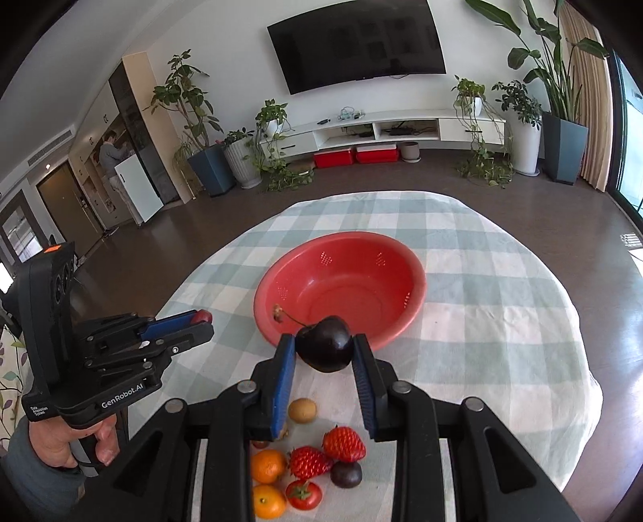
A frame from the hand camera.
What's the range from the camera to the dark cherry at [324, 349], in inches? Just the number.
4.3
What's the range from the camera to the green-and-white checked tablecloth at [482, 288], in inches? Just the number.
10.8
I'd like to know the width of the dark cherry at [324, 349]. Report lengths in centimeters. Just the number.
2.8
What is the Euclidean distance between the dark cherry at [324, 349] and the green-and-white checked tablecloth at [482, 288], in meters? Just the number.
0.268
